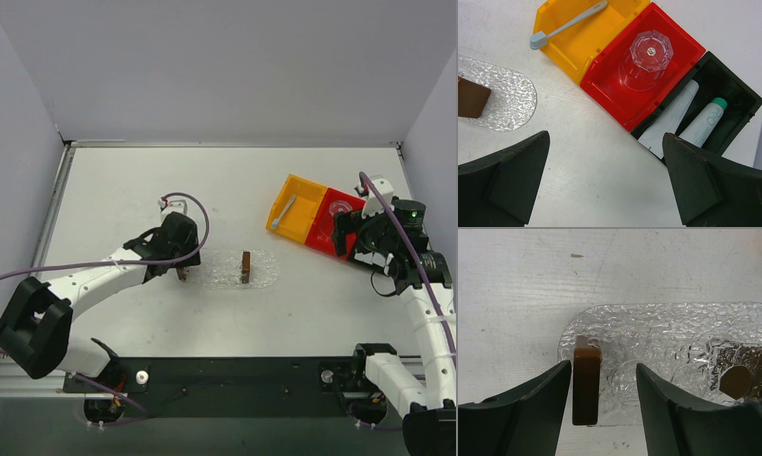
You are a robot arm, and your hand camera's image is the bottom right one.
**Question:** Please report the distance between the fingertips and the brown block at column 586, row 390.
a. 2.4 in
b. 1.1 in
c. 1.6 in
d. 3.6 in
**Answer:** b

